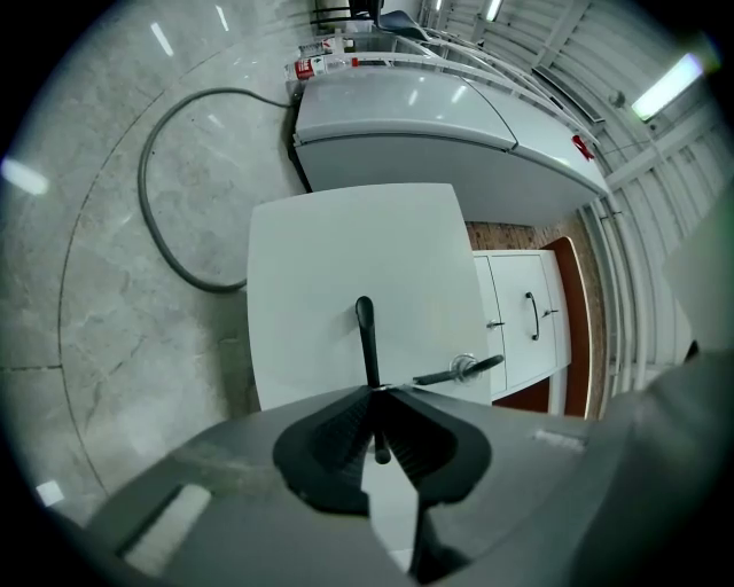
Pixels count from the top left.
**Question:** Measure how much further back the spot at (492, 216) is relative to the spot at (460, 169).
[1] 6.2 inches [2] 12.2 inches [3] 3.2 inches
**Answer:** [2] 12.2 inches

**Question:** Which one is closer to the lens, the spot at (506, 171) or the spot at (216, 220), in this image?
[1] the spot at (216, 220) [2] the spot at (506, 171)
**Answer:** [1] the spot at (216, 220)

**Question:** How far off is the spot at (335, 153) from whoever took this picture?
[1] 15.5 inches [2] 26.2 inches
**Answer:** [1] 15.5 inches

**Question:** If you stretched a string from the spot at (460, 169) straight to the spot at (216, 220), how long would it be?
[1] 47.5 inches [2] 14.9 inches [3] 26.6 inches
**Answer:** [3] 26.6 inches

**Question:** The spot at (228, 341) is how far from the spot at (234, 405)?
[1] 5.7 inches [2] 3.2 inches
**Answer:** [2] 3.2 inches

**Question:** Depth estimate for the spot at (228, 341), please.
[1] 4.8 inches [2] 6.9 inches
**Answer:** [2] 6.9 inches

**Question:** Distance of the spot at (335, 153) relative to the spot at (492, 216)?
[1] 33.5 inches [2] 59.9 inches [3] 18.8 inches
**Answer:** [1] 33.5 inches

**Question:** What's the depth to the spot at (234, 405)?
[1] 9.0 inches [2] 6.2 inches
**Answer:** [2] 6.2 inches

